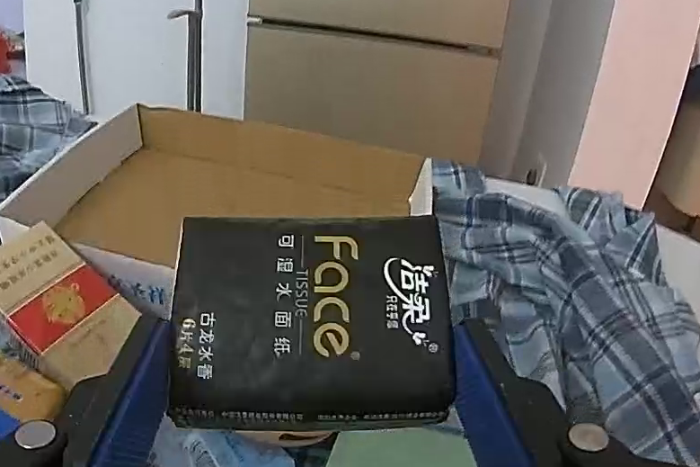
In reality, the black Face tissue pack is 2.3 in wide.
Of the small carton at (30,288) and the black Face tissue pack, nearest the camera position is the black Face tissue pack.
